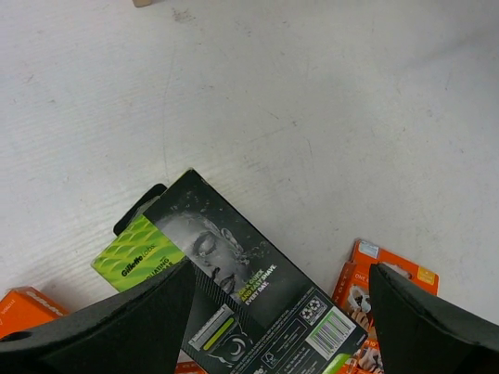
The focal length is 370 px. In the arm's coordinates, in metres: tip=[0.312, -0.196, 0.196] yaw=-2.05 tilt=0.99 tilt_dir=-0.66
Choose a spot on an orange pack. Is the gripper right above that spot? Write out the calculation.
Orange pack: pixel (25, 308)
Going straight down, the gripper lands at: (247, 263)
Error right in the image: about -0.146 m
Error up in the image: about -0.032 m
Image right, in the arm's axes = (cos(yaw), sin(yaw)) = (cos(-2.05), sin(-2.05)) = (-0.461, -0.887)
Image up, in the arm's axes = (-sin(yaw), cos(yaw)) = (0.887, -0.461)
Move = error right * image right + error up * image up = -0.146 * (-0.461, -0.887) + (-0.032) * (0.887, -0.461) = (0.039, 0.144) m
New position = tip + move = (0.312, -0.196) + (0.039, 0.144) = (0.351, -0.052) m
Length of the move = sqrt(0.039^2 + 0.144^2) = 0.149 m
Lined up (within 0.02 m)? 0.149 >= 0.02, so no
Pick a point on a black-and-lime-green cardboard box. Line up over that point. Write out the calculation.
Black-and-lime-green cardboard box: pixel (271, 338)
Going straight down, the gripper lands at: (247, 263)
Error right in the image: about 0.017 m
Error up in the image: about -0.053 m
Image right, in the arm's axes = (cos(yaw), sin(yaw)) = (cos(-2.05), sin(-2.05)) = (-0.461, -0.887)
Image up, in the arm's axes = (-sin(yaw), cos(yaw)) = (0.887, -0.461)
Move = error right * image right + error up * image up = 0.017 * (-0.461, -0.887) + (-0.053) * (0.887, -0.461) = (-0.055, 0.009) m
New position = tip + move = (0.312, -0.196) + (-0.055, 0.009) = (0.257, -0.187) m
Length of the move = sqrt((-0.055)^2 + 0.009^2) = 0.056 m
Lined up already (within 0.02 m)? 0.056 >= 0.02, so no
